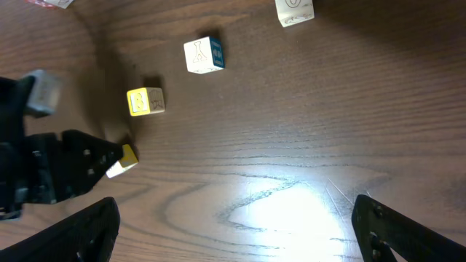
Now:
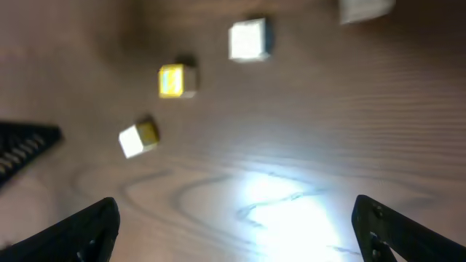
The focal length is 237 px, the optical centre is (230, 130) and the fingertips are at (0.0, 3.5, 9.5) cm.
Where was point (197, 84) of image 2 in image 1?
[165, 99]
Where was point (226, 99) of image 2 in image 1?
[192, 109]
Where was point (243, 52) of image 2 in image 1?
[198, 63]
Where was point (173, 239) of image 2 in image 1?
[163, 251]
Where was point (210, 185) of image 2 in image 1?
[189, 194]
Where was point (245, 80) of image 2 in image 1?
[206, 89]
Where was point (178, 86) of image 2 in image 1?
[145, 103]
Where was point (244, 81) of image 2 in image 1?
[206, 91]
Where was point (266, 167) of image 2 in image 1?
[238, 168]
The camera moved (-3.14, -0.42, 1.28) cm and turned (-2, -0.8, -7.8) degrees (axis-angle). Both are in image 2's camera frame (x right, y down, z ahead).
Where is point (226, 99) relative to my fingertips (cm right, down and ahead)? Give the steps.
Match in image 1: (192, 109)
Lens distortion: small
Without the rotation = (192, 109) rotated by (2, 0.8, 7.8) degrees = (199, 96)
Disparity in x = 199 - 226 = -27 px
Pixels from centre = 199 - 230 = -31 px
Depth = (focal length * move right - pixels from centre * move ahead) / disparity = (237 * (-3.14) - (-31) * 1.28) / (-27) = (-744.18 - (-39.68)) / (-27) = -704.5 / (-27) = 26.1 cm
Right of the camera = (x - centre x) * depth / focal length = (226 - 230) * 26.1 / 237 = -0.4 cm
Down from the camera = (y - centre y) * depth / focal length = (99 - 130) * 26.1 / 237 = -3.4 cm
From the fingertips = (right, down, depth) - fingertips = (-0.4, -3.4, 26.1) - (0.0, 3.5, 9.5) = (-0.4, -6.9, 16.6) cm
Between the fingers? no
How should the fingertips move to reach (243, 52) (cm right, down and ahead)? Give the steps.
Match in image 1: (198, 63)
Lens distortion: small
Without the rotation = (198, 63) rotated by (2, 0.8, 7.8) degrees = (211, 51)
Disparity in x = 211 - 243 = -32 px
Pixels from centre = 211 - 230 = -19 px
Depth = (focal length * move right - pixels from centre * move ahead) / disparity = (237 * (-3.14) - (-19) * 1.28) / (-32) = (-744.18 - (-24.32)) / (-32) = -719.86 / (-32) = 22.5 cm
Right of the camera = (x - centre x) * depth / focal length = (243 - 230) * 22.5 / 237 = 1.2 cm
Down from the camera = (y - centre y) * depth / focal length = (52 - 130) * 22.5 / 237 = -7.4 cm
From the fingertips = (right, down, depth) - fingertips = (1.2, -7.4, 22.5) - (0.0, 3.5, 9.5) = (1.2, -10.9, 13.0) cm
Between the fingers? no
